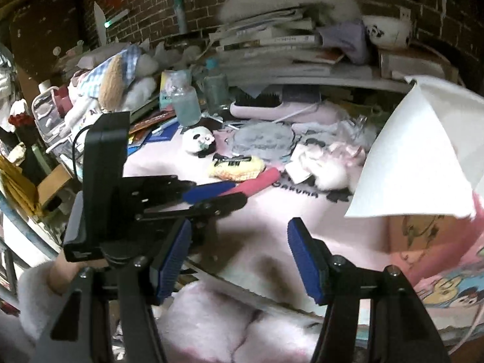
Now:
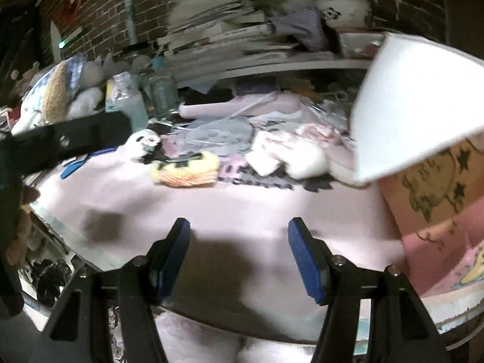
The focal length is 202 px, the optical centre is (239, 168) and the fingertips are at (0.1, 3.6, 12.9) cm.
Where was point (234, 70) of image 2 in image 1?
[282, 77]
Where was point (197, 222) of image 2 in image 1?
[240, 213]
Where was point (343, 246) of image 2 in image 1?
[345, 250]
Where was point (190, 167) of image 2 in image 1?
[240, 167]
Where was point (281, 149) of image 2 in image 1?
[313, 165]
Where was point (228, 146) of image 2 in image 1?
[272, 151]
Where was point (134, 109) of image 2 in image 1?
[189, 106]
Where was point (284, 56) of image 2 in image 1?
[328, 71]
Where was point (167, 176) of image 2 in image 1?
[221, 171]
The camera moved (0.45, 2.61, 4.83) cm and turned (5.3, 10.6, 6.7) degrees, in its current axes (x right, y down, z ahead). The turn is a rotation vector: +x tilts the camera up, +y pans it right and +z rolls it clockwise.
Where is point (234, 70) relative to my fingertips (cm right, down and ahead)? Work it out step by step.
Same point in image 1: (282, 77)
Lens distortion: small
Corrected for the turn = (282, 77) rotated by (-5.3, -10.6, -6.7) degrees = (234, 98)
Shift in y = 98 - 70 = 28 px
Pixels from centre = 98 - 168 = -70 px
Depth = (focal length · move down - pixels from centre · move ahead) / shift = (202 · 2.61 - (-70) · 4.83) / 28 = (527.22 - (-338.1)) / 28 = 865.32 / 28 = 30.9 cm
Right of the camera ≈ -0.9 cm
Down from the camera ≈ -16.5 cm
Offset = (right, down, depth) - fingertips = (-0.9, -16.5, 30.9) - (0.1, 3.6, 12.9) = (-1.0, -20.1, 18.0) cm
Would closing now pinch that exact spot? no
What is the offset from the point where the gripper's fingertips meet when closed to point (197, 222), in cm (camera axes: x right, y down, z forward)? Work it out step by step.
Same point in image 1: (240, 213)
Lens distortion: too large to triangulate
Depth ≈ 15.5 cm
Right of the camera ≈ -3.4 cm
Down from the camera ≈ 4.3 cm
Offset = (right, down, depth) - fingertips = (-3.4, 4.3, 15.5) - (0.1, 3.6, 12.9) = (-3.5, 0.7, 2.6) cm
Would closing now pinch that exact spot? no
